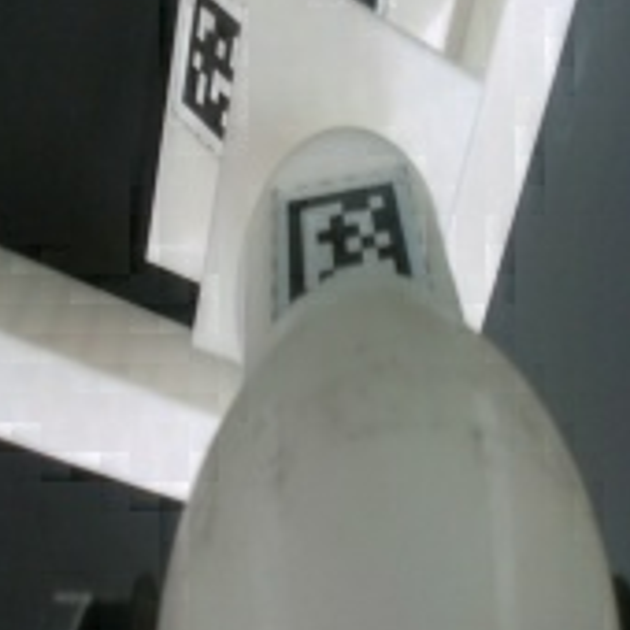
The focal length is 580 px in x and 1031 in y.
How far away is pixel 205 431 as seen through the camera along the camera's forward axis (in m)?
0.186

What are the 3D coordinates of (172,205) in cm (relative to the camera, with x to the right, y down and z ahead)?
(-4.4, -1.9, 18.5)

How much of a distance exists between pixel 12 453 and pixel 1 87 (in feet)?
0.245

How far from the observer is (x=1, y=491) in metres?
0.217

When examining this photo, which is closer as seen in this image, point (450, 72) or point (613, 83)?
point (450, 72)

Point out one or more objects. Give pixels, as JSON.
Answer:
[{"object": "matte white rounded plastic bulb", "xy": [368, 476]}]

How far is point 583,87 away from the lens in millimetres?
210

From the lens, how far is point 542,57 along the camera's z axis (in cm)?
17.5

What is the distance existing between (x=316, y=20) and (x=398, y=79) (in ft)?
0.066

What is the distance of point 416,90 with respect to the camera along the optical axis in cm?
13.3

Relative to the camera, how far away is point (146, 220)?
0.652 ft

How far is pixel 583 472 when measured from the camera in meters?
0.253

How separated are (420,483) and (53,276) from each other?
0.526 feet

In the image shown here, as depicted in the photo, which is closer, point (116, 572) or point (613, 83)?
point (613, 83)

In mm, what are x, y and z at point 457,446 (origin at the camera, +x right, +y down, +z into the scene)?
(17, 9, 71)

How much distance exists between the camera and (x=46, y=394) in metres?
0.176

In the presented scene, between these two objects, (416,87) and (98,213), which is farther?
(98,213)

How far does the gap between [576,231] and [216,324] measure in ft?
0.495
